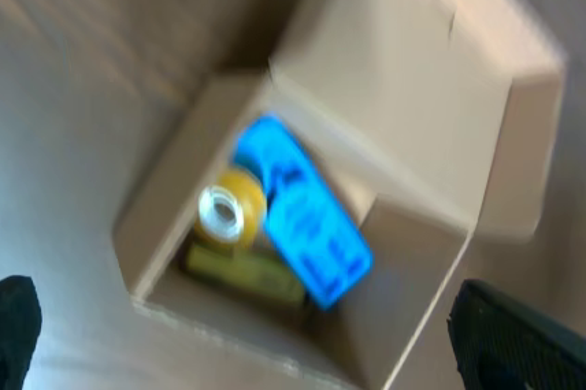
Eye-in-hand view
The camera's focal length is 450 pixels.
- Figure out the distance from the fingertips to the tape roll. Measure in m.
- The fingertips are 0.199 m from the tape roll.
